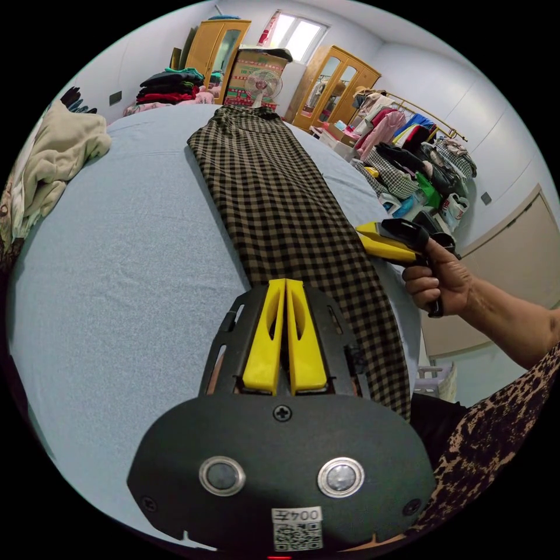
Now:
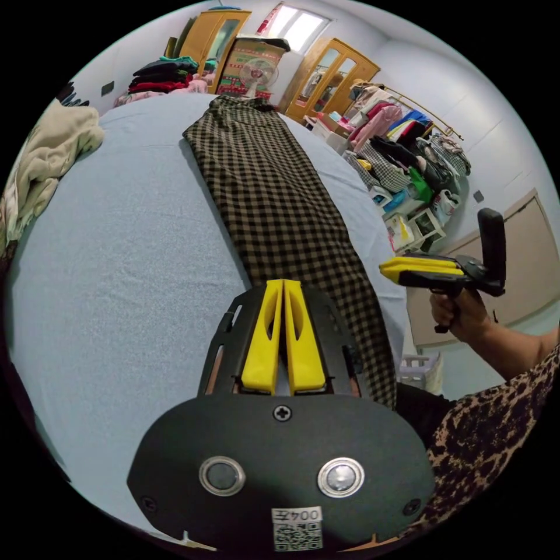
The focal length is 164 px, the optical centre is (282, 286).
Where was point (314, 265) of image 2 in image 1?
[319, 269]
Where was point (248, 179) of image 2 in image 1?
[250, 183]
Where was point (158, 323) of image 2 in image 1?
[152, 327]
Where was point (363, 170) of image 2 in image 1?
[370, 177]
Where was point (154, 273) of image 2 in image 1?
[150, 275]
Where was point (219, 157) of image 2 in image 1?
[220, 162]
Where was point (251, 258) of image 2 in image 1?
[252, 262]
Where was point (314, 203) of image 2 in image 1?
[320, 205]
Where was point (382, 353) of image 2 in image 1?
[396, 365]
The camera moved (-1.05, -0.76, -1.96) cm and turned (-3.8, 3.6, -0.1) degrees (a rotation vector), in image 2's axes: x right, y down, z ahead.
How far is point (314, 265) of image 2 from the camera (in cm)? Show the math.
In image 1: (319, 269)
Lens distortion: small
With the camera's turn undone = (319, 269) rotated by (3.8, -3.6, 0.1) degrees = (309, 258)
Shift in y = 258 − 265 = -7 px, too small to triangulate
Depth by eye ≈ 27.0 cm
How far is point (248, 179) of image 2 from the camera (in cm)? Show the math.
In image 1: (250, 183)
Lens distortion: too large to triangulate
Depth by eye ≈ 27.4 cm
